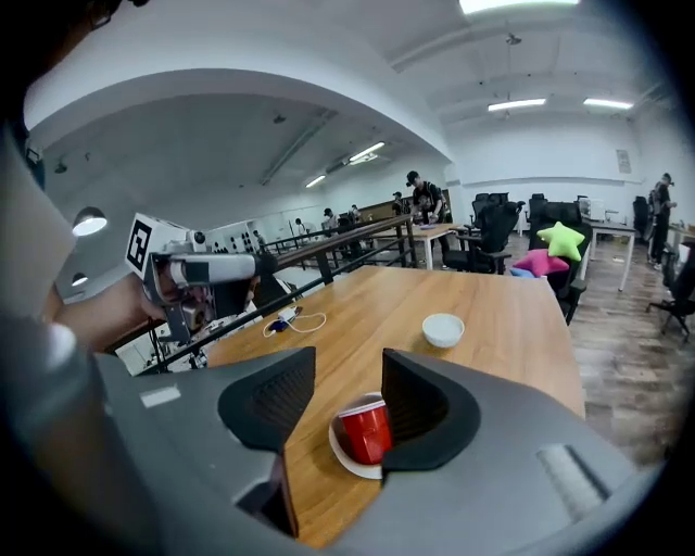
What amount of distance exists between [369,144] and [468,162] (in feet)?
9.680

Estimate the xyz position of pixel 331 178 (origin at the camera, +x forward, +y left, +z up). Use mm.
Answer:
(5841, 584, 3565)

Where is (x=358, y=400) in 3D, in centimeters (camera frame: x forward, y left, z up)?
(24.0, -2.1, -22.4)

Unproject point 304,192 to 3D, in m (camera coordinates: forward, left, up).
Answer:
(5.934, 1.647, 3.042)

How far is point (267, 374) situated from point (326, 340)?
44.6cm

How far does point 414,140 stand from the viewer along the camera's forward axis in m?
2.092

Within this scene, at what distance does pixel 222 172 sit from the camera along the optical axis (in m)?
3.790

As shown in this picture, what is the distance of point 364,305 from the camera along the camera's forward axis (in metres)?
0.625

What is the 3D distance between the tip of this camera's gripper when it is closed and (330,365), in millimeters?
332

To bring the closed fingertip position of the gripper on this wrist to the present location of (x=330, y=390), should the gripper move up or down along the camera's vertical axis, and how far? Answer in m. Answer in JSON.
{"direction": "down", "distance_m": 0.207}

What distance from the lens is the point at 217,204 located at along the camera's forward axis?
4767mm

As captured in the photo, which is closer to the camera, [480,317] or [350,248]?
[480,317]

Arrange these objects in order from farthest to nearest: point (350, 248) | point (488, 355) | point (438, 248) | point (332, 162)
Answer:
point (332, 162), point (438, 248), point (350, 248), point (488, 355)

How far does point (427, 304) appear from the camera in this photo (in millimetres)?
530

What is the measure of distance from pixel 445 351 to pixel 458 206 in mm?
5308

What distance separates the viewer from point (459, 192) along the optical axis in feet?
12.890

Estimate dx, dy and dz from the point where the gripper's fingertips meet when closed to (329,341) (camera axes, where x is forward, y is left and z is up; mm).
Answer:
(362, 45, -160)

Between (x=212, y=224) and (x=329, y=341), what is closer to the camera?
(x=329, y=341)

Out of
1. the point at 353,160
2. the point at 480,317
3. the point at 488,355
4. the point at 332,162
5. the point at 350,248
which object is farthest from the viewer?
the point at 332,162

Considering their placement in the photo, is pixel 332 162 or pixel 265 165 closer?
pixel 265 165

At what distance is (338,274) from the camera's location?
3.687ft

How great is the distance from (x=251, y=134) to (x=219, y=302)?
4.407 metres

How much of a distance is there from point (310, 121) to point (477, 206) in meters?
4.263

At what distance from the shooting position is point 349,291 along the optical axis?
78.1 centimetres

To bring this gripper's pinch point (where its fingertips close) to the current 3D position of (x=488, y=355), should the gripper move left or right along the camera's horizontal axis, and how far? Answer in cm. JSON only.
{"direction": "right", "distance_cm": 32.2}

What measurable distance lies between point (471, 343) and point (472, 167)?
545.6cm

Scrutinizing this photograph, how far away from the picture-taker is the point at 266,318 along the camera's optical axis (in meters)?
0.668
